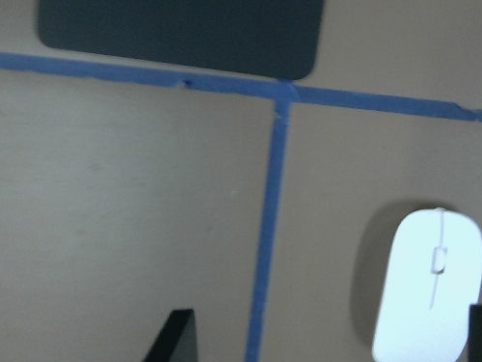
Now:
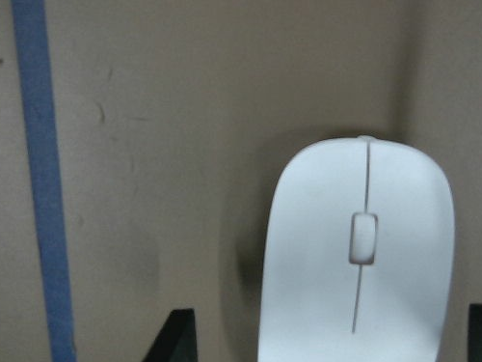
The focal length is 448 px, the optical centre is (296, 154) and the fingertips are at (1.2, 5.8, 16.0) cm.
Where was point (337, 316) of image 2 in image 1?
[422, 299]
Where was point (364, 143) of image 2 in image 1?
[440, 211]
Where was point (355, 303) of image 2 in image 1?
[433, 293]
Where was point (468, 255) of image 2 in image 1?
out of view
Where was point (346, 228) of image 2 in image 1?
[430, 254]
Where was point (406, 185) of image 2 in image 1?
[461, 234]
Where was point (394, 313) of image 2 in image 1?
[452, 300]
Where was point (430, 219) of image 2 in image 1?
[473, 252]
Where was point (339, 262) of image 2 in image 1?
[426, 271]
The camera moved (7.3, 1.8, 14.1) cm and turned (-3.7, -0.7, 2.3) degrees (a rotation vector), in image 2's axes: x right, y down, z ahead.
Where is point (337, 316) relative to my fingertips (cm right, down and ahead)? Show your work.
Same point in image 1: (422, 299)
Lens distortion: small
Corrected for the turn = (422, 299) rotated by (3.7, 0.7, -2.3) degrees = (431, 263)
Shift in x = 431 - 337 = 94 px
Pixels from centre = 431 - 296 = 135 px
Depth = (focal length * move right - pixels from centre * move ahead) / shift = (448 * 7.3 - 135 * 14.1) / 94 = (3270.4 - 1903.5) / 94 = 1366.9 / 94 = 14.5 cm
Right of the camera = (x - centre x) * depth / focal length = (337 - 296) * 14.5 / 448 = 1.3 cm
Down from the camera = (y - centre y) * depth / focal length = (316 - 154) * 14.5 / 448 = 5.2 cm
Offset = (right, down, depth) - fingertips = (1.3, 5.2, 14.5) - (1.2, 5.8, 16.0) = (0.1, -0.6, -1.5) cm
Between the fingers? yes
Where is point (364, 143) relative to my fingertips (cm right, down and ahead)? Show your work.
Same point in image 1: (440, 211)
Lens distortion: small
Corrected for the turn = (440, 211) rotated by (3.7, 0.7, -2.3) degrees = (447, 176)
Shift in x = 447 - 364 = 83 px
Pixels from centre = 447 - 296 = 151 px
Depth = (focal length * move right - pixels from centre * move ahead) / shift = (448 * 7.3 - 151 * 14.1) / 83 = (3270.4 - 2129.1) / 83 = 1141.3 / 83 = 13.8 cm
Right of the camera = (x - centre x) * depth / focal length = (364 - 296) * 13.8 / 448 = 2.1 cm
Down from the camera = (y - centre y) * depth / focal length = (143 - 154) * 13.8 / 448 = -0.3 cm
Offset = (right, down, depth) - fingertips = (2.1, -0.3, 13.8) - (1.2, 5.8, 16.0) = (0.9, -6.1, -2.2) cm
Between the fingers? no
